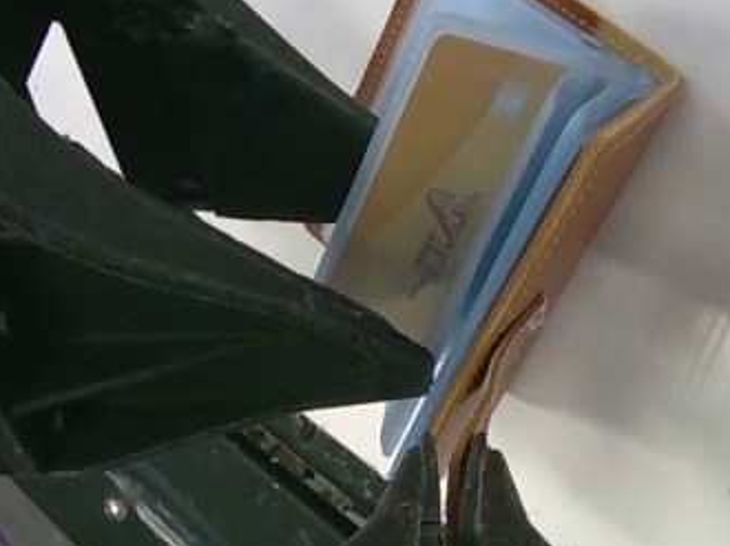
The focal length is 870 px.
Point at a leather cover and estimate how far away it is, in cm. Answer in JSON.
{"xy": [591, 169], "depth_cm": 15.0}
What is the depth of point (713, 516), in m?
0.224
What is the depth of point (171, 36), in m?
0.170
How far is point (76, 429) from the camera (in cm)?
16.9
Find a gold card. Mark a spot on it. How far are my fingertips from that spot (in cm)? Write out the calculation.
Where the fingertips would meet: pixel (461, 467), depth ≈ 14.9 cm
Gold card: pixel (459, 142), depth ≈ 16.2 cm
Forward = object depth - fingertip depth = 16.2 - 14.9 = 1.3 cm
Right of the fingertips ≈ -0.1 cm
Down from the fingertips ≈ -5.9 cm
Total distance = sqrt(forward^2 + right^2 + down^2) = sqrt(1.3^2 + (-0.1)^2 + (-5.9)^2) = 6.0 cm
